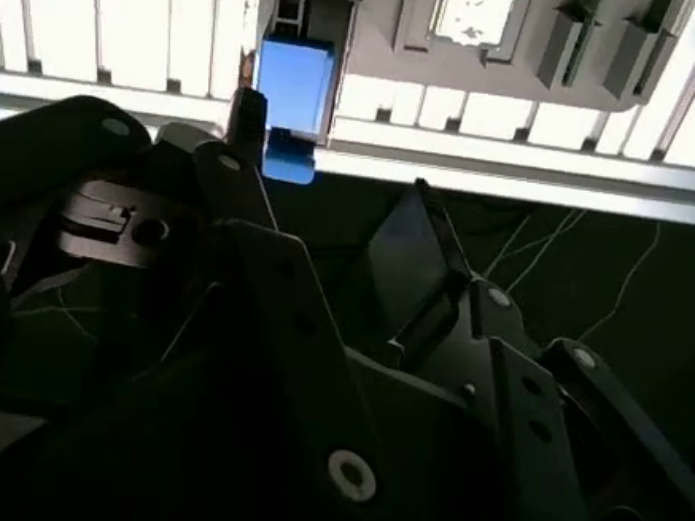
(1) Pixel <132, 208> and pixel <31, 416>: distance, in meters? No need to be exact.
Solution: The distance of pixel <132, 208> from pixel <31, 416> is about 0.04 m.
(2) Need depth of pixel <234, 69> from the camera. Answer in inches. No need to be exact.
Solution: From the lens, pixel <234, 69> is about 13 in away.
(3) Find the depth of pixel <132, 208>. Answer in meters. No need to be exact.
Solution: Along the camera's viewing axis, pixel <132, 208> is 0.10 m out.
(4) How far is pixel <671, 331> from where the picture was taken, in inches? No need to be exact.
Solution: Pixel <671, 331> appears at a camera distance of 64 in.
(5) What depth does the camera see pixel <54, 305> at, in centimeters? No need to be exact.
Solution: Pixel <54, 305> lies at roughly 146 cm from the camera.
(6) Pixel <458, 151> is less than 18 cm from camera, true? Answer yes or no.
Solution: No.
